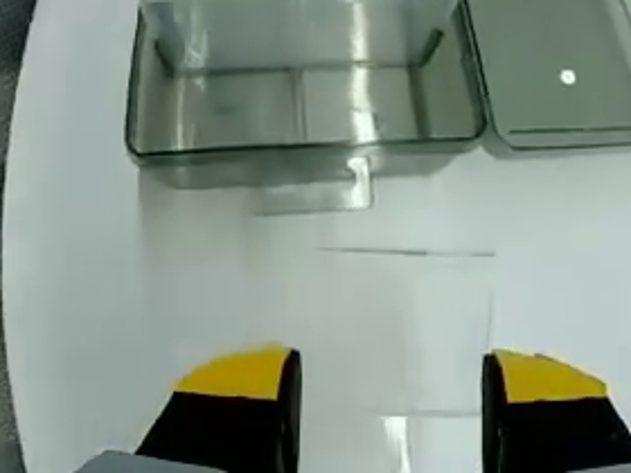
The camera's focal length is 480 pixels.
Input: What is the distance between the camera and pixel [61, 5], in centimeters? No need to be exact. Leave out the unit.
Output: 19
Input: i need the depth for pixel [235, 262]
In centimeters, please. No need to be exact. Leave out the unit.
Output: 18
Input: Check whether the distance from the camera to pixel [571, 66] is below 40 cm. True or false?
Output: true
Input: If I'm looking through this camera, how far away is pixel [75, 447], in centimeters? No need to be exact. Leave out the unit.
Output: 16
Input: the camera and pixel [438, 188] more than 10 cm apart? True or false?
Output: true
